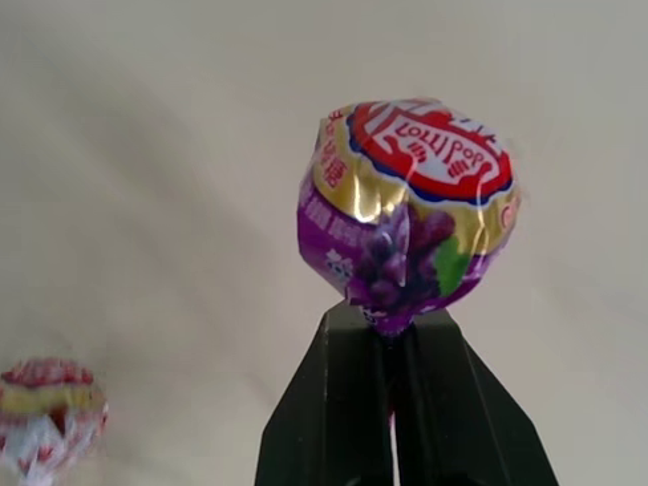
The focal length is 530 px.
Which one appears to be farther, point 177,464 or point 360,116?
point 177,464

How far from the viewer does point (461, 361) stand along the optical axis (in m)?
0.073

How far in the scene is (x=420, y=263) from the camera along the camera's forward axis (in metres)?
0.066

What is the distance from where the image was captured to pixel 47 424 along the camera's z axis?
12.5cm

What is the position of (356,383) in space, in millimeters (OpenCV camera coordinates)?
(4, 19, 70)

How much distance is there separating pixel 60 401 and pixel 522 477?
0.111 metres

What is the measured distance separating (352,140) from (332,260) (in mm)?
17

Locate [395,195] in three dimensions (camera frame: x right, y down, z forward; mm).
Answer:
(9, -6, 66)

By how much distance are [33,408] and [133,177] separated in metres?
0.065

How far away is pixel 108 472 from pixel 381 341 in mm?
100

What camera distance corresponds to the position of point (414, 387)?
0.229 feet

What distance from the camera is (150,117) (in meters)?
0.154

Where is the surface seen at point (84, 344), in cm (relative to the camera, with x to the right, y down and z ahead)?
(-6.5, 2.8, 14.4)

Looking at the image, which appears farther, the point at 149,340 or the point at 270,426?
the point at 149,340

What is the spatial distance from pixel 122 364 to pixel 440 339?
0.324 feet

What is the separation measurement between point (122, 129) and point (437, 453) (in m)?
0.129

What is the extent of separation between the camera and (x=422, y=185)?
2.61 inches

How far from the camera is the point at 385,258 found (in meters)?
0.066

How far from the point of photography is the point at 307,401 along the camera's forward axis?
6.8 cm

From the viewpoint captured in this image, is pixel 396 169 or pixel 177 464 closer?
pixel 396 169

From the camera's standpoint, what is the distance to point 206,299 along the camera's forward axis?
0.466 feet
